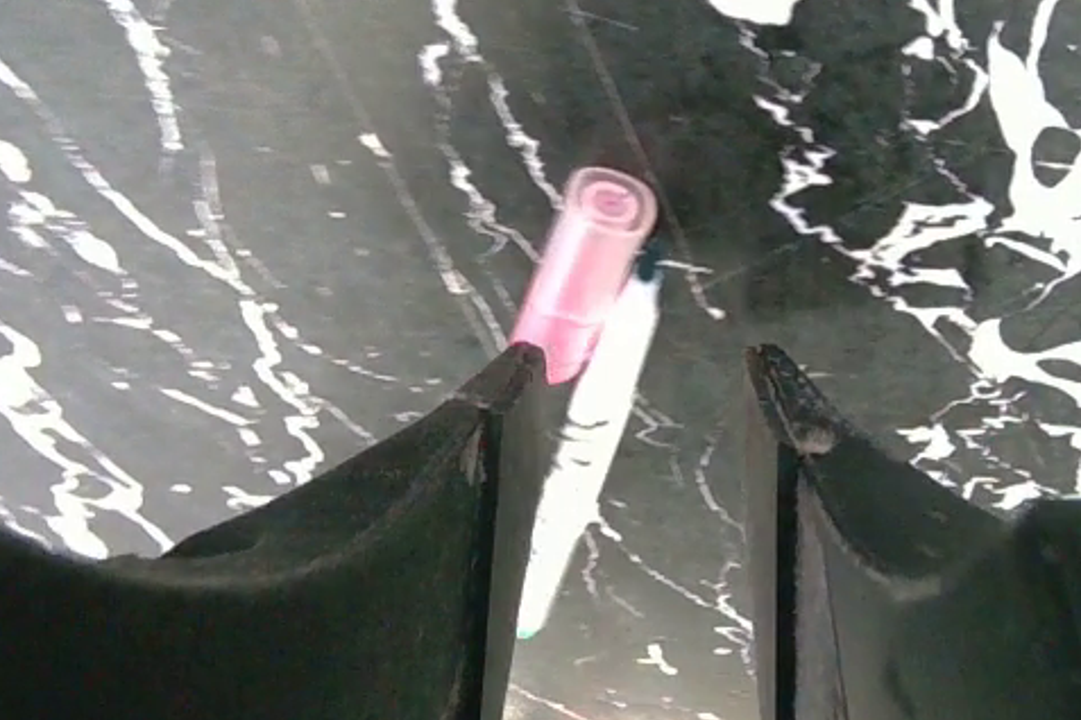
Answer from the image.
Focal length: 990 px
- How much is the width of the pale pink cap? (in cm)
- I'd say 1.3 centimetres.
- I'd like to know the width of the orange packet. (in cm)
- No orange packet in view, so I can't say.
